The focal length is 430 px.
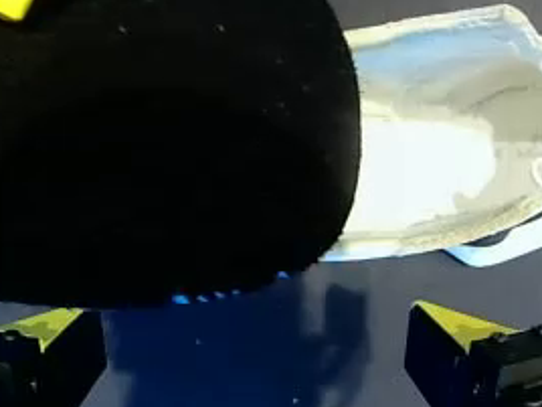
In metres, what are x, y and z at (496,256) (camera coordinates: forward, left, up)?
(0.209, -0.123, -0.031)

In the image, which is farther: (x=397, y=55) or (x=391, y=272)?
(x=391, y=272)

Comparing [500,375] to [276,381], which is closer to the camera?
[500,375]

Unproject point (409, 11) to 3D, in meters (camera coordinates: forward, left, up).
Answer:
(0.222, -0.083, 0.110)

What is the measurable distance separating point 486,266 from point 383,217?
2.88 inches

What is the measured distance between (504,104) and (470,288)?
0.336 ft

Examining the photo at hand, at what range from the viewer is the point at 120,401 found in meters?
0.207

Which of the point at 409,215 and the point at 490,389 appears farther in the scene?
the point at 409,215

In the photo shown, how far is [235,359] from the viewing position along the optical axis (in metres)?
0.211

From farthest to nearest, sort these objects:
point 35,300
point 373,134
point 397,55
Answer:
1. point 373,134
2. point 397,55
3. point 35,300

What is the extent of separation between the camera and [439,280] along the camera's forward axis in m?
0.219

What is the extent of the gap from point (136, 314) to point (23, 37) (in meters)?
0.186

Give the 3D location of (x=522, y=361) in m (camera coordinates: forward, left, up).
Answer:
(0.070, -0.050, -0.033)

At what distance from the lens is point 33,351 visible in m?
0.073

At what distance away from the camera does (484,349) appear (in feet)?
0.260

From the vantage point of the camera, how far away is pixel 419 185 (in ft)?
0.688

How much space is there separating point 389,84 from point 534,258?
150mm

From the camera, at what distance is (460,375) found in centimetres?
8.7

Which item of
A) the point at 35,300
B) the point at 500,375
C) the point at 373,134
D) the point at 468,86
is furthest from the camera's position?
the point at 373,134

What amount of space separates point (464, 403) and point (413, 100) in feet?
0.467

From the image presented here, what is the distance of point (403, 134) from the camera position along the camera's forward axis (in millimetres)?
204

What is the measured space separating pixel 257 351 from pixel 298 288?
3.9 cm

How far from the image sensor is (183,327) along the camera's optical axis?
0.690ft
